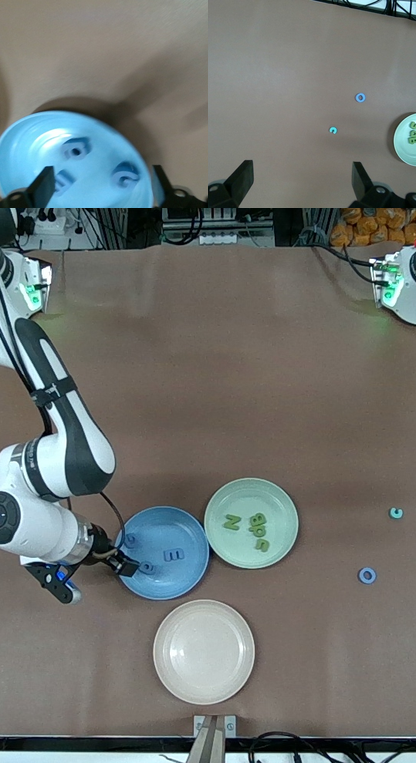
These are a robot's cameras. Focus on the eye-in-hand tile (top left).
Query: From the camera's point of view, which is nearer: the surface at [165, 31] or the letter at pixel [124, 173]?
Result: It's the surface at [165, 31].
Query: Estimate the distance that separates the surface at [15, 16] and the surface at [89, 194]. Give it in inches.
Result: 8.7 inches or so.
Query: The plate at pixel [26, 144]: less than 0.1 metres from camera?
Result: no
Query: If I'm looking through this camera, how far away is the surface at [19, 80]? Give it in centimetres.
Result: The surface at [19, 80] sits about 22.1 centimetres away.
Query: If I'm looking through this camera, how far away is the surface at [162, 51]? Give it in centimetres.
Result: About 16.9 centimetres from the camera.
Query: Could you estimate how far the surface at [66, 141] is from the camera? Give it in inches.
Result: Approximately 8.1 inches.
